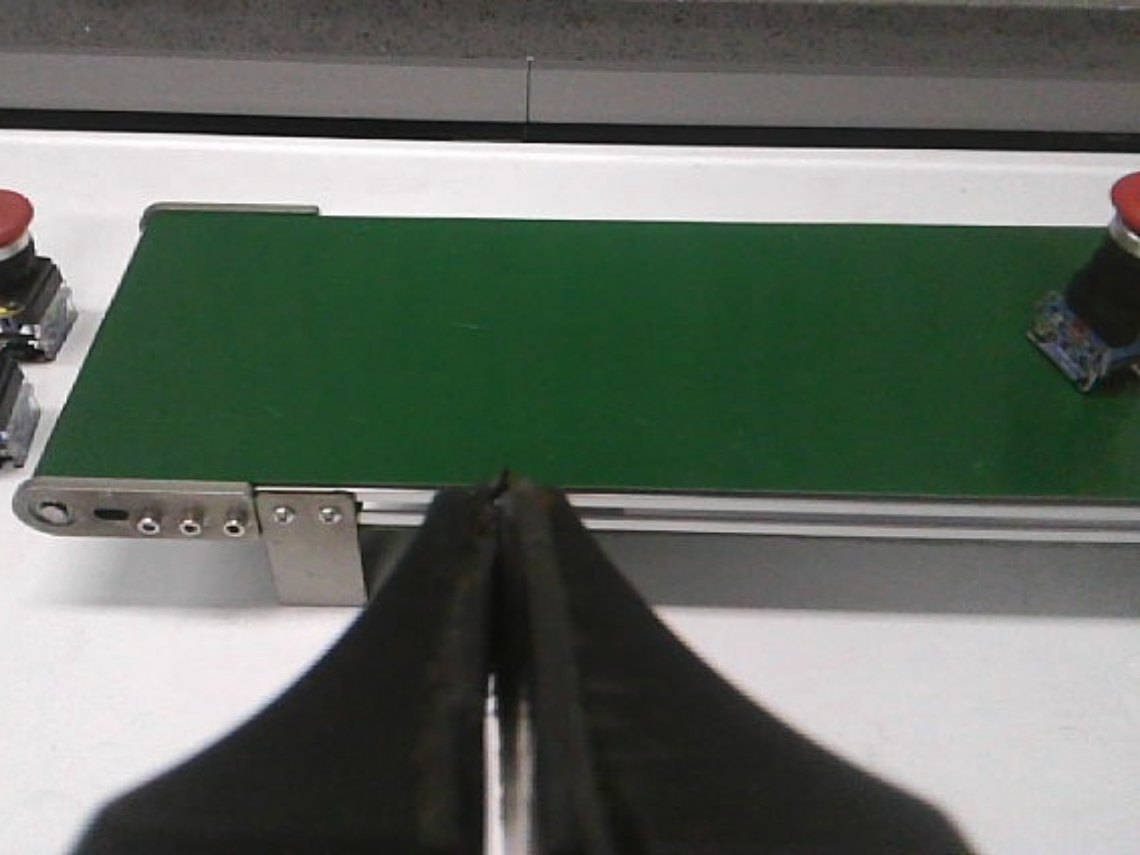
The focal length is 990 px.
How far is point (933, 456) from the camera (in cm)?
34.3
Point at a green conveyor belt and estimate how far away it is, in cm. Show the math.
Location: (273, 349)
Edges: (94, 345), (1048, 364)
Apparent size = √((1048 - 94)² + (364 - 345)²) = 954 px
True size ≈ 36.2 cm
Depth = focal length · true size / apparent size = 990 · 36.2 / 954 = 37.6 cm
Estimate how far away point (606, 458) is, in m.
0.342
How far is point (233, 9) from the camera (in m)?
0.547
